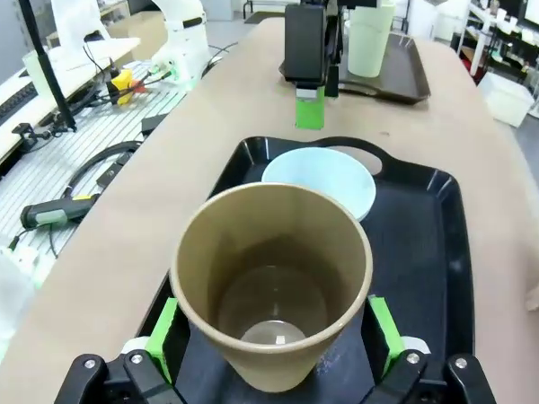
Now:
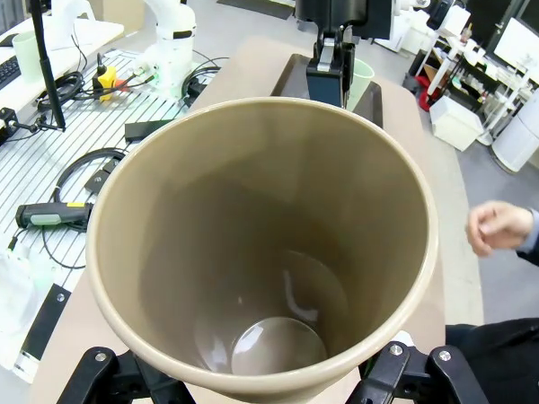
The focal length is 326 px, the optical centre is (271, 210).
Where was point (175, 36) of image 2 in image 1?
[185, 25]
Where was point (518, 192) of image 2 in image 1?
out of view
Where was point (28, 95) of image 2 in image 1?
[45, 110]
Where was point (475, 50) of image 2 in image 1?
[507, 20]
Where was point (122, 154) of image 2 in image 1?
[137, 146]
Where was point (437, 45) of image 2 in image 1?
[469, 24]
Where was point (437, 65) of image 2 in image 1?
[474, 44]
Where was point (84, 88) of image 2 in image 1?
[100, 94]
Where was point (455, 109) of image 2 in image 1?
[502, 83]
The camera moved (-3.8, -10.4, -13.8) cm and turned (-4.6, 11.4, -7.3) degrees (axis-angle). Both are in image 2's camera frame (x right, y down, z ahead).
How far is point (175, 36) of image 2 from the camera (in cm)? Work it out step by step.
Match in image 1: (185, 25)
Lens distortion: too large to triangulate
Depth by eye ≈ 81.0 cm
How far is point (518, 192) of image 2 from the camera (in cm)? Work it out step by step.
Match in image 1: out of view, so can't triangulate
Depth by eye ≈ 251.2 cm
